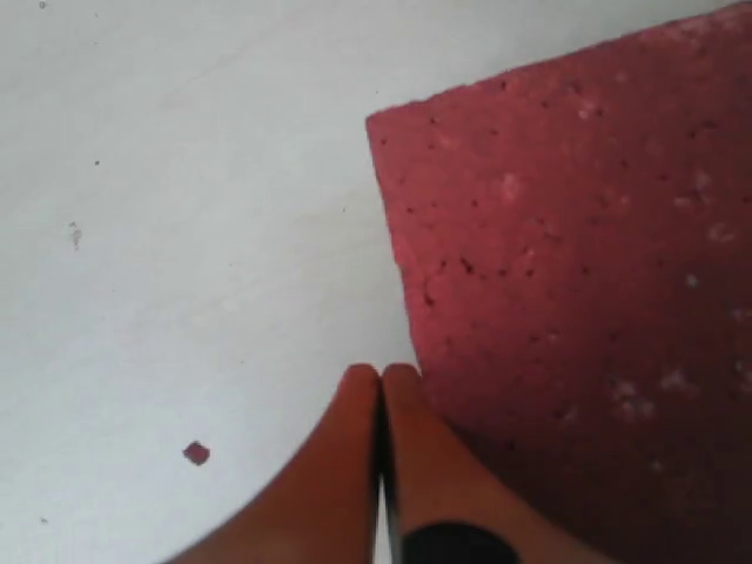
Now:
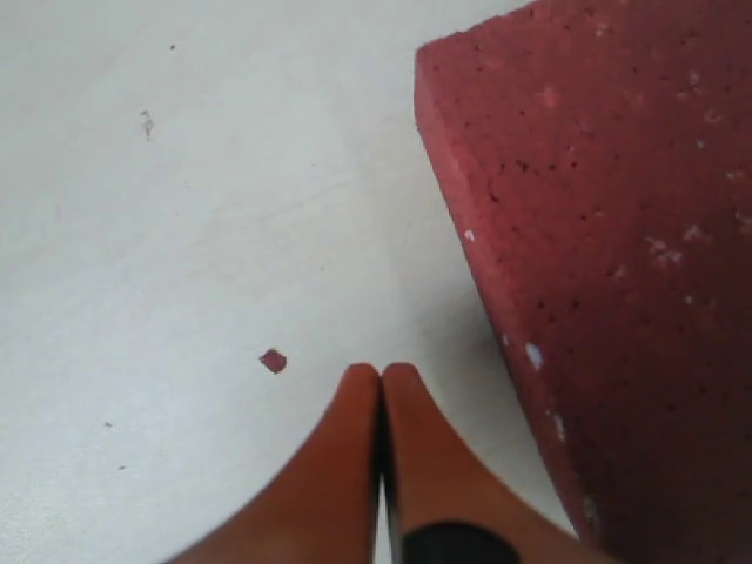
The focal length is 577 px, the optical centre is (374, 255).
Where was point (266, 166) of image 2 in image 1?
[185, 267]
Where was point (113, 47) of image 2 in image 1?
[43, 165]
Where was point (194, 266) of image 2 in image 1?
[119, 365]
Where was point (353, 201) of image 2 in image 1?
[266, 296]
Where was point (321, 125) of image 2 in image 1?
[235, 226]
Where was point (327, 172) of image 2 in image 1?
[241, 270]
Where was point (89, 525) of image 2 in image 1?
out of view
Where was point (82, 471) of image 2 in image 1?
out of view
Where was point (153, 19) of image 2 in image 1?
[79, 137]
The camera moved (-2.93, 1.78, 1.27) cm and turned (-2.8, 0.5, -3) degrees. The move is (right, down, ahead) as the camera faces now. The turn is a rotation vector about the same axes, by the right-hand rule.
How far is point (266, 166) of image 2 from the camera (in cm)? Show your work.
Same point in image 1: (185, 267)
Lens distortion: small
Without the rotation = (185, 267) rotated by (2.8, -0.5, 3) degrees = (180, 229)
Parallax in x = 180 − 266 = -86 px
Pixels from centre = 180 − 374 = -194 px
Depth = (focal length × move right − pixels from centre × move ahead) ÷ parallax = (577 × (-2.93) − (-194) × 1.27) ÷ (-86) = (-1690.61 − (-246.38)) ÷ (-86) = -1444.23 ÷ (-86) = 16.8 cm
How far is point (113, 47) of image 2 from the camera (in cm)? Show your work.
Same point in image 1: (43, 165)
Lens distortion: small
Without the rotation = (43, 165) rotated by (2.8, -0.5, 3) degrees = (39, 118)
Parallax in x = 39 − 113 = -74 px
Pixels from centre = 39 − 374 = -335 px
Depth = (focal length × move right − pixels from centre × move ahead) ÷ parallax = (577 × (-2.93) − (-335) × 1.27) ÷ (-74) = (-1690.61 − (-425.45)) ÷ (-74) = -1265.16 ÷ (-74) = 17.1 cm
